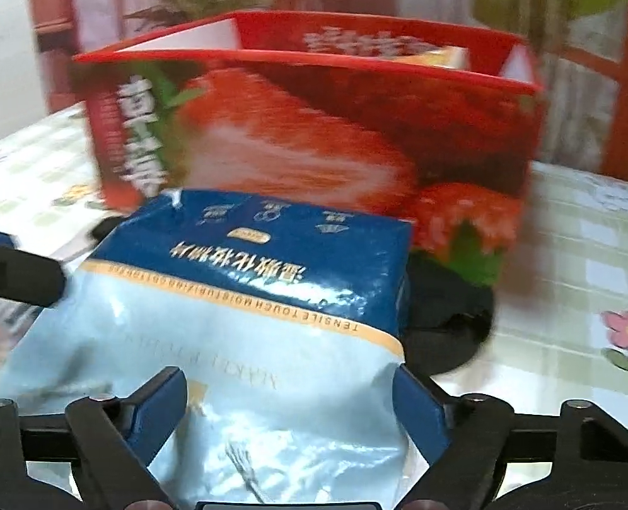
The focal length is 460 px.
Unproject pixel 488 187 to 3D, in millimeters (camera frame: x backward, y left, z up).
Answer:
(-236, -92, 36)

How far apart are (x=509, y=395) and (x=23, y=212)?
1.346ft

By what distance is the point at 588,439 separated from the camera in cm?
7.6

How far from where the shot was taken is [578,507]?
5.2 cm

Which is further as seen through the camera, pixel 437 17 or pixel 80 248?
pixel 437 17

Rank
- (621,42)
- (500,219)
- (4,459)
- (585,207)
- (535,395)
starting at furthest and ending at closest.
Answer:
(621,42), (585,207), (500,219), (535,395), (4,459)

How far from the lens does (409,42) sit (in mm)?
417

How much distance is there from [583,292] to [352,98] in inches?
7.71

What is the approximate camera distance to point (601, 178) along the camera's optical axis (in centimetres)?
44.7

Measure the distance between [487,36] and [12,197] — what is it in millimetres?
480

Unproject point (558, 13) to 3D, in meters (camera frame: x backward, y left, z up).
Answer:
(-0.441, -0.288, 0.279)

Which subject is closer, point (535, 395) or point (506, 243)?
point (535, 395)

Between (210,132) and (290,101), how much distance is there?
6.1 centimetres

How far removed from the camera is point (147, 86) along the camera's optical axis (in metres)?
0.283

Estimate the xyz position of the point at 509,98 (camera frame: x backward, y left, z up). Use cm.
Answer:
(-20.6, -9.5, 7.5)

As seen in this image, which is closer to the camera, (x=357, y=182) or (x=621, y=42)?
(x=357, y=182)

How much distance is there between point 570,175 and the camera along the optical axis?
0.439 metres

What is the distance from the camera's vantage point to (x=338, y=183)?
0.270 m

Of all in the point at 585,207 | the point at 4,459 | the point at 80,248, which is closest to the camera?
the point at 4,459

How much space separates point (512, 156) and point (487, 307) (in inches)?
3.36

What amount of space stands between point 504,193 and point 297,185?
120 millimetres

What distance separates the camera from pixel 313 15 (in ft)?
1.435

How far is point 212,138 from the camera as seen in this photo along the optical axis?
0.286 meters
